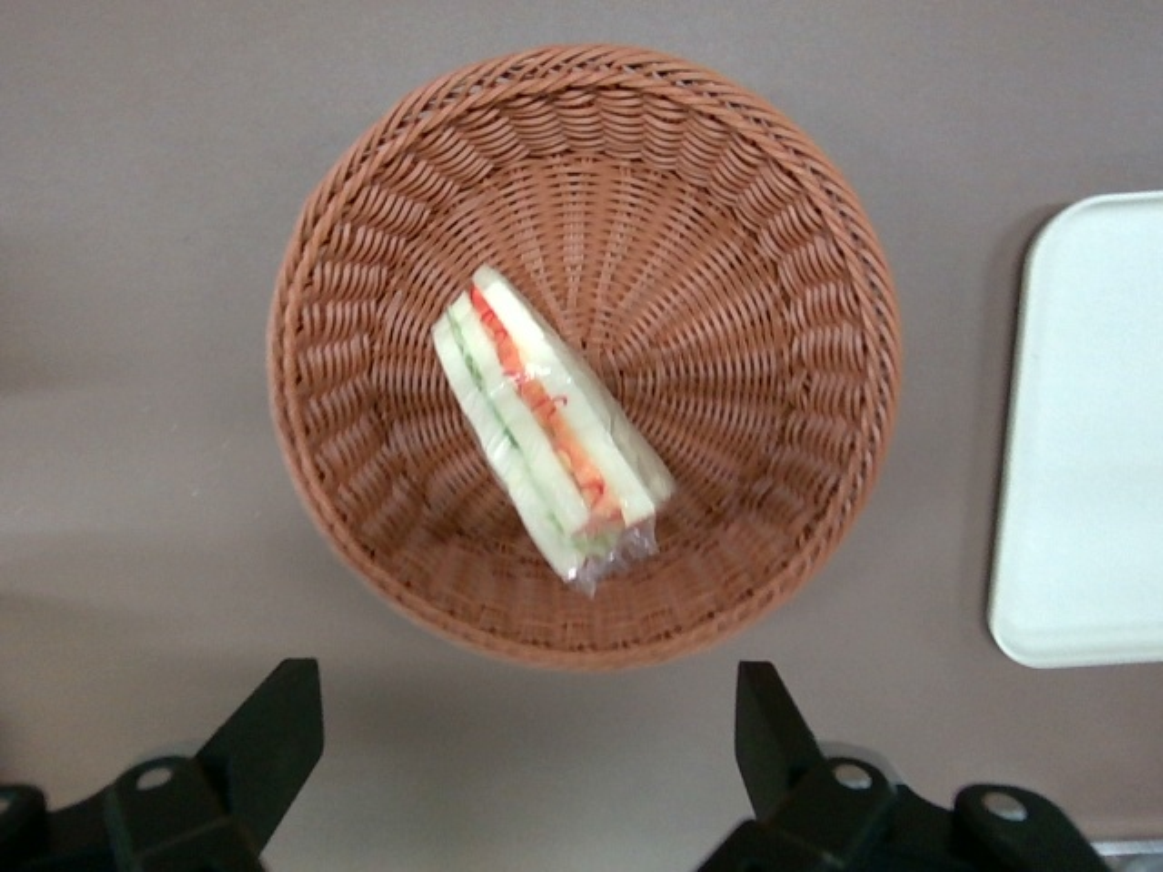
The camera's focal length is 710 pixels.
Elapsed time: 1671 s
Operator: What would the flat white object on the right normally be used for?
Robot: Holding or carrying items
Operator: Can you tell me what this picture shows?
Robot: A wrapped sandwich lies in a round brown woven basket on a grey surface, with part of a white tray to the right and black gripper fingers at the bottom.
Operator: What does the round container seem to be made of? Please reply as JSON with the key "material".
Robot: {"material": "woven wicker"}
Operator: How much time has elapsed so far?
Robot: So far, 1671 seconds have elapsed.
Operator: What does the basket near [366, 273] measure across?
Robot: ~0.287 m
